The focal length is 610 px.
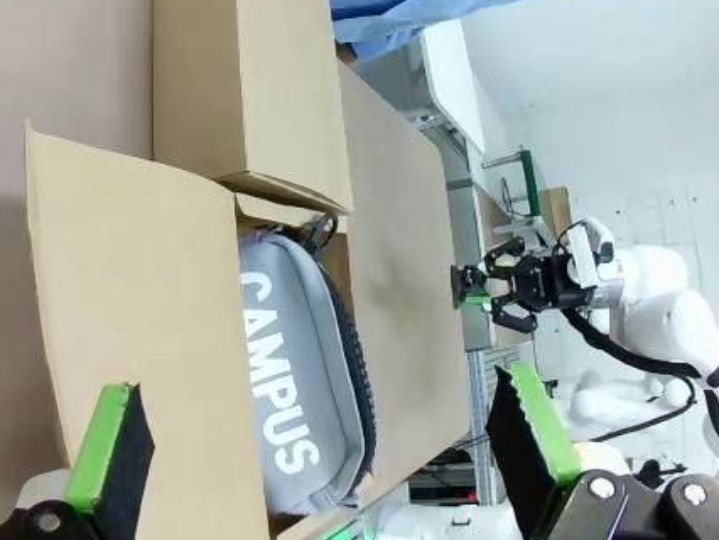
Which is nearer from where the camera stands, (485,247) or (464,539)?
(464,539)

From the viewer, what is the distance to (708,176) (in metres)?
2.923

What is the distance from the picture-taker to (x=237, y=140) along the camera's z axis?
0.404m

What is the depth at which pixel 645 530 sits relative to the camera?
0.092 meters

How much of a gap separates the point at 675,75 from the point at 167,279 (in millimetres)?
3362

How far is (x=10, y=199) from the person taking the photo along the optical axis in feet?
1.028

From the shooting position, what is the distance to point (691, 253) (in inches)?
115.80

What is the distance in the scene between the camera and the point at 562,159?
3351 mm

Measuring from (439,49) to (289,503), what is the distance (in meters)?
1.446

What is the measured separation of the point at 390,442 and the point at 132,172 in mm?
630

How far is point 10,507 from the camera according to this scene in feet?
0.931

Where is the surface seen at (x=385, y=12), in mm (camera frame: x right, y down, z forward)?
(44, -371, 834)

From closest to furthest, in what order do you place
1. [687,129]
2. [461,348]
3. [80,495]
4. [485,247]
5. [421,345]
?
[80,495] → [421,345] → [461,348] → [485,247] → [687,129]

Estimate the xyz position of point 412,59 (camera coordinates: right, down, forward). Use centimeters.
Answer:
(15.0, -55.5, 156.2)

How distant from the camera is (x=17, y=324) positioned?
0.310m

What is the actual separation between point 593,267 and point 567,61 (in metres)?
2.559

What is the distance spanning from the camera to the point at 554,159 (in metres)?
3.377

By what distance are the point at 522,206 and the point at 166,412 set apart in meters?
2.406

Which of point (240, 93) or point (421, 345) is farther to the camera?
point (421, 345)

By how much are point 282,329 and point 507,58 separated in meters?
2.910

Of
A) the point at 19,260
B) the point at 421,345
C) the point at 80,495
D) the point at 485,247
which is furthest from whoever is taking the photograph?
the point at 485,247

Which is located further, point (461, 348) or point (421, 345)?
point (461, 348)

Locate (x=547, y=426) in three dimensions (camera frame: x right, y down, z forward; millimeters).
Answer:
(38, 31, 117)
